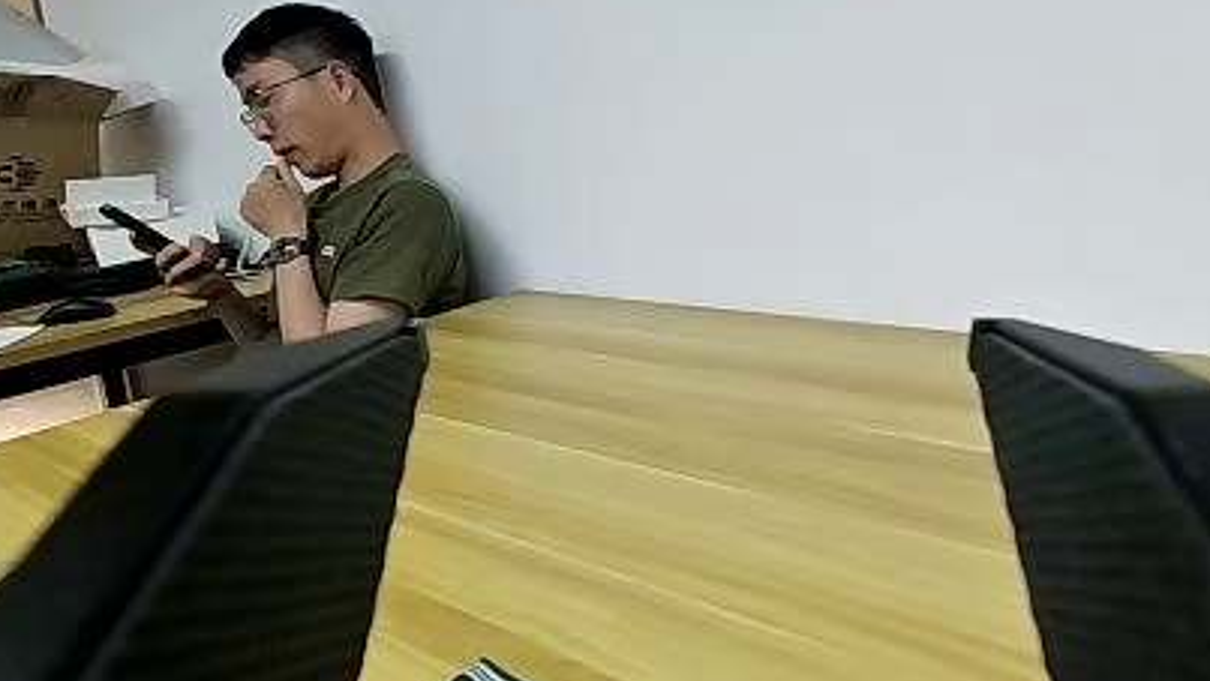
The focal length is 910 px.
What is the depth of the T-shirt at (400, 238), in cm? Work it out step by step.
Real size ≈ 20.2 cm
Opposite edges: (312, 268), (457, 219)
Apparent size = √((457 - 312)² + (268 - 219)²) = 153 px
Distance = focal length × real size / apparent size = 910 × 20.2 / 153 = 120.1 cm
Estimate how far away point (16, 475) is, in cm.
73.6
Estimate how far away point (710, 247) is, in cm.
102.3
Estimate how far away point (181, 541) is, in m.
0.062
